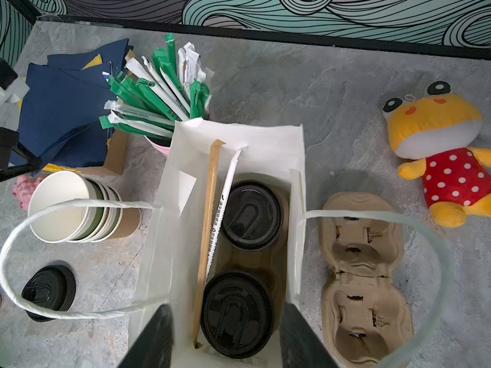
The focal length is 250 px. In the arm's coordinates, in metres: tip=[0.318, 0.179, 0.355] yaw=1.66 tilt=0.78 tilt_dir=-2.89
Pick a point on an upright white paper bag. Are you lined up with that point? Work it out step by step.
Upright white paper bag: at (244, 138)
Going straight down, the gripper lands at: (250, 277)
Error right in the image ≈ 0.004 m
Error up in the image ≈ 0.115 m
Image right, in the arm's axes = (cos(yaw), sin(yaw)) = (cos(1.66), sin(1.66)) = (-0.089, 0.996)
Image up, in the arm's axes = (-sin(yaw), cos(yaw)) = (-0.996, -0.089)
Move = error right × image right + error up × image up = 0.004 × (-0.089, 0.996) + 0.115 × (-0.996, -0.089) = (-0.115, -0.006) m
Target = tip + move = (0.318, 0.179) + (-0.115, -0.006) = (0.203, 0.173) m
Length of the move = √((-0.115)² + (-0.006)²) = 0.115 m
Lined up (within 0.02 m)? 0.115 ≥ 0.02, so no
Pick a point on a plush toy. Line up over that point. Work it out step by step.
Plush toy: at (436, 150)
Going straight down, the gripper lands at: (250, 277)
Error right in the image ≈ 0.278 m
Error up in the image ≈ 0.163 m
Image right, in the arm's axes = (cos(yaw), sin(yaw)) = (cos(1.66), sin(1.66)) = (-0.089, 0.996)
Image up, in the arm's axes = (-sin(yaw), cos(yaw)) = (-0.996, -0.089)
Move = error right × image right + error up × image up = 0.278 × (-0.089, 0.996) + 0.163 × (-0.996, -0.089) = (-0.187, 0.262) m
Target = tip + move = (0.318, 0.179) + (-0.187, 0.262) = (0.131, 0.441) m
Length of the move = √((-0.187)² + 0.262²) = 0.322 m
Lined up before moving (within 0.02 m)? 0.322 ≥ 0.02, so no
